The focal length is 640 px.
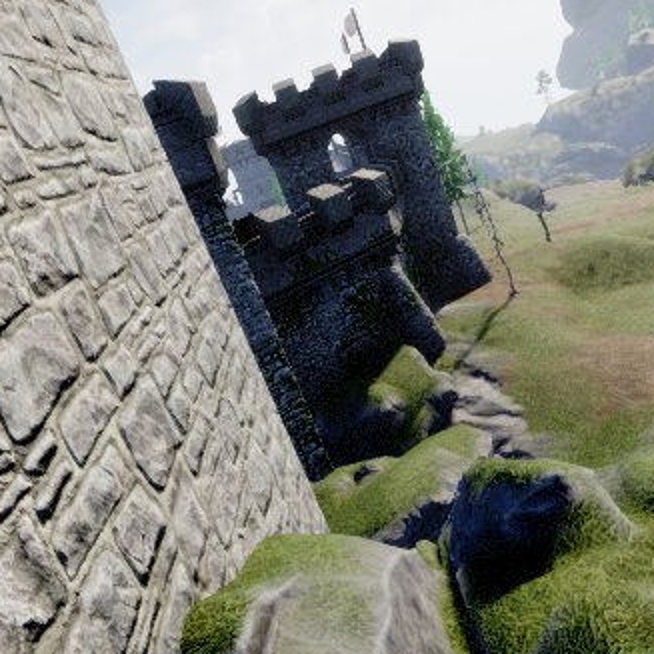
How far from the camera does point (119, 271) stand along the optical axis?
15.0 ft

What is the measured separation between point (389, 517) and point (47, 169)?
1708 cm

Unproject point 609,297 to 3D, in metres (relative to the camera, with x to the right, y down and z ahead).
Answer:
(16.17, -1.73, 35.67)

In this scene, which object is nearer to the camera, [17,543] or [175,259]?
[17,543]

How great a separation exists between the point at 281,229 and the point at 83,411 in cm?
2595

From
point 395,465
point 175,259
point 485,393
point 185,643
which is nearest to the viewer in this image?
point 185,643

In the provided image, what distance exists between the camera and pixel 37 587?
2.52 m

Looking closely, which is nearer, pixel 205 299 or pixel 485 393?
pixel 205 299

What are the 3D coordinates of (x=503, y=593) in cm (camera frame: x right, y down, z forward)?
(149, 223, 534)

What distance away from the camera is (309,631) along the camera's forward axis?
12.7ft

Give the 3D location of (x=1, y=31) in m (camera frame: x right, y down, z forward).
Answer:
(-2.03, -1.86, 4.09)

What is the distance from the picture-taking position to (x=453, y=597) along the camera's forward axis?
21.1 feet

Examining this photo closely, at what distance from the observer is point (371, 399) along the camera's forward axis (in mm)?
28894

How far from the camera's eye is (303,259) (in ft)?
99.5

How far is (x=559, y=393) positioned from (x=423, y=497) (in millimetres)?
9889

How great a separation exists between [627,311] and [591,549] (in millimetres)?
30784

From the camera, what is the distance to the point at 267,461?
6.78 metres

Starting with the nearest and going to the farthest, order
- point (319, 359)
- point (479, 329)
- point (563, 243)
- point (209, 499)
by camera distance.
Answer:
point (209, 499) → point (319, 359) → point (479, 329) → point (563, 243)

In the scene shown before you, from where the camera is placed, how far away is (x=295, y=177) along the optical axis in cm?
4042

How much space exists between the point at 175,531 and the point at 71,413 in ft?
3.64

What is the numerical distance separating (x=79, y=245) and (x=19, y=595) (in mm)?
2267

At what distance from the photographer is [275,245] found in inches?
1144

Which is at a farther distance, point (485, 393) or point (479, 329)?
point (479, 329)
